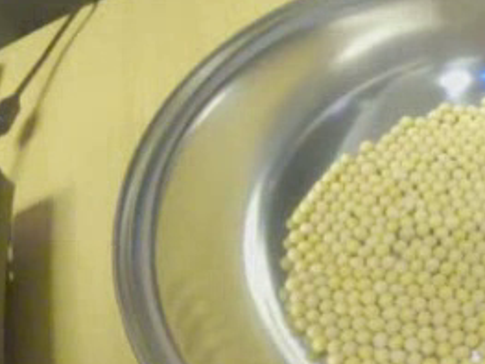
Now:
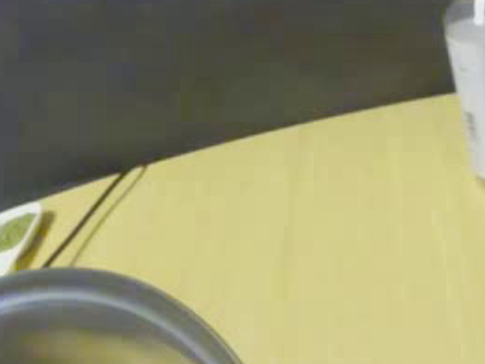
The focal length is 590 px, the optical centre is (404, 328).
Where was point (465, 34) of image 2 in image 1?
out of view
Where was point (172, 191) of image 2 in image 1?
[150, 10]
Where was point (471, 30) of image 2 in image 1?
out of view
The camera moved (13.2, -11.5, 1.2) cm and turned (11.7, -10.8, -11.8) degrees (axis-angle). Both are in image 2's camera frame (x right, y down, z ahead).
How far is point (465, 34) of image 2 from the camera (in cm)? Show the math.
Same point in image 1: out of view, so can't triangulate
Estimated depth: about 30.5 cm
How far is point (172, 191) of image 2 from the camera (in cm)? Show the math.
Same point in image 1: (150, 10)
Lens distortion: too large to triangulate
Estimated depth: about 49.2 cm
